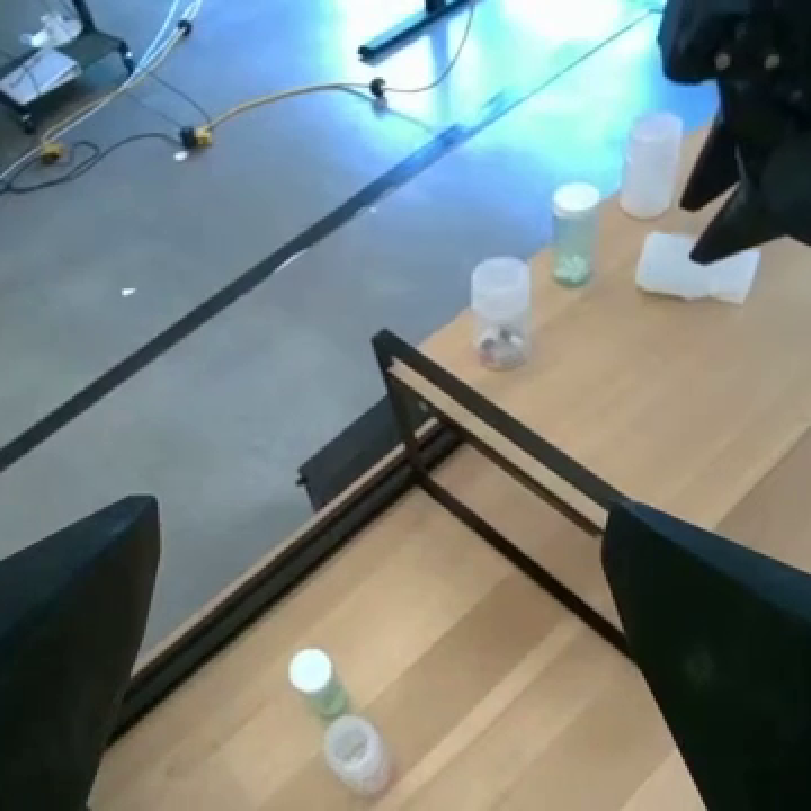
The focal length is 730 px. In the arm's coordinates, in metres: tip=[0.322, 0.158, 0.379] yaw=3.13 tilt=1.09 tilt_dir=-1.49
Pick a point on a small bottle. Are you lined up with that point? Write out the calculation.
Small bottle: at (577, 199)
Where the gripper would land if lowered vertically: below the image
Error right in the image ≈ 0.115 m
Error up in the image ≈ 0.315 m
Image right, in the arm's axes = (cos(yaw), sin(yaw)) = (cos(3.13), sin(3.13)) = (-1.000, 0.012)
Image up, in the arm's axes = (-sin(yaw), cos(yaw)) = (-0.012, -1.000)
Move = error right · image right + error up · image up = 0.115 · (-1.000, 0.012) + 0.315 · (-0.012, -1.000) = (-0.119, -0.314) m
Goal = tip + move = (0.322, 0.158) + (-0.119, -0.314) = (0.203, -0.156) m
Distance to move = √((-0.119)² + (-0.314)²) = 0.336 m
Lined up (within 0.02 m)? 0.336 ≥ 0.02, so no
